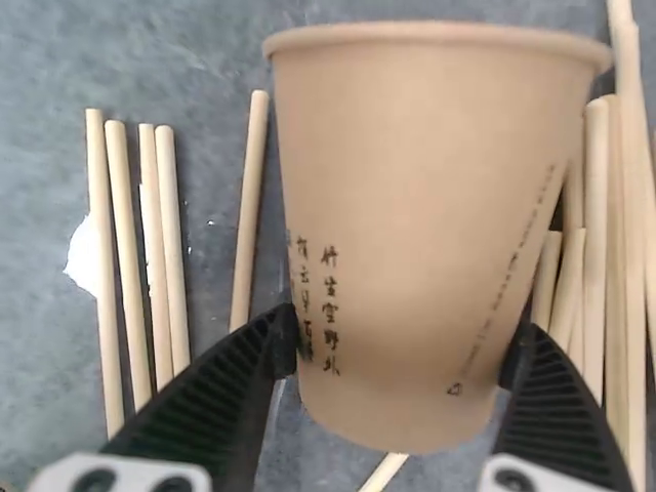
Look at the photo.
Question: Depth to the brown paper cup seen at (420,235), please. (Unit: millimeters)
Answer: The depth is 87 mm.

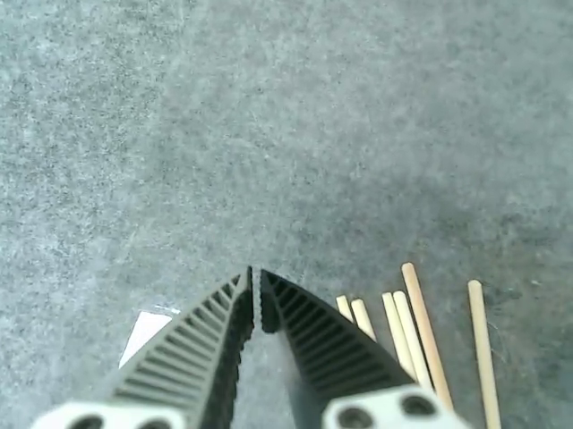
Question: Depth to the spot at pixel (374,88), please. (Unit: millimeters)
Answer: The depth is 197 mm.

